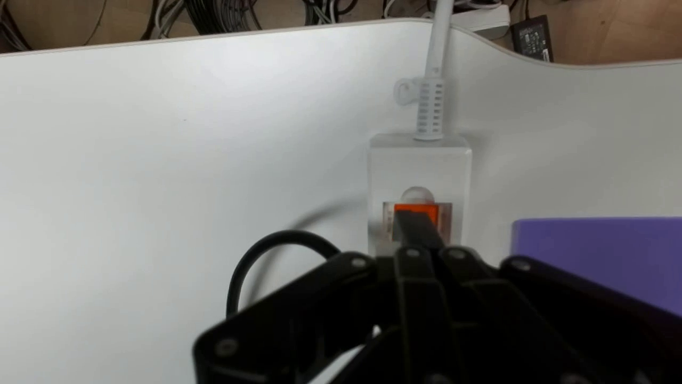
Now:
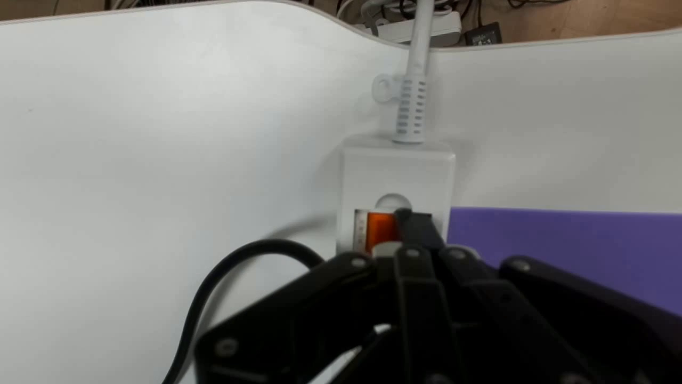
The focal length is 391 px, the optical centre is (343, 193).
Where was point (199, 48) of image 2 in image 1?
[350, 64]
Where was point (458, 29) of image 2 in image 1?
[506, 22]
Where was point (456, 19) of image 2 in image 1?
[505, 12]
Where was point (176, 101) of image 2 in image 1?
[323, 112]
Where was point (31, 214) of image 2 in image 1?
[176, 213]
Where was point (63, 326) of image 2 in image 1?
[195, 315]
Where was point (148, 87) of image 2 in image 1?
[298, 100]
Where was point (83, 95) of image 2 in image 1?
[235, 107]
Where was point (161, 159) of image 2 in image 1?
[303, 166]
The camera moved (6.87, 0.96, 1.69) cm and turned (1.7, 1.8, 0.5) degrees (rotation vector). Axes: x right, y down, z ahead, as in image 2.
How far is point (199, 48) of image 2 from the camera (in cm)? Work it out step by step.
Same point in image 1: (350, 64)
Lens distortion: small
Without the rotation = (350, 64) rotated by (-1.7, -1.8, -0.5) degrees = (337, 77)
Disparity in x = 337 − 199 = 138 px
Pixels from centre = 337 − 343 = -6 px
Depth = (focal length × move right − pixels from centre × move ahead) / disparity = (391 × 6.87 − (-6) × 1.69) / 138 = (2686.17 − (-10.14)) / 138 = 2696.31 / 138 = 19.5 cm
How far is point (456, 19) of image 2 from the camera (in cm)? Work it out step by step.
Same point in image 1: (505, 12)
Lens distortion: small
Without the rotation = (505, 12) rotated by (-1.7, -1.8, -0.5) degrees = (487, 27)
Disparity in x = 487 − 456 = 31 px
Pixels from centre = 487 − 343 = 144 px
Depth = (focal length × move right − pixels from centre × move ahead) / disparity = (391 × 6.87 − 144 × 1.69) / 31 = (2686.17 − 243.36) / 31 = 2442.81 / 31 = 78.8 cm
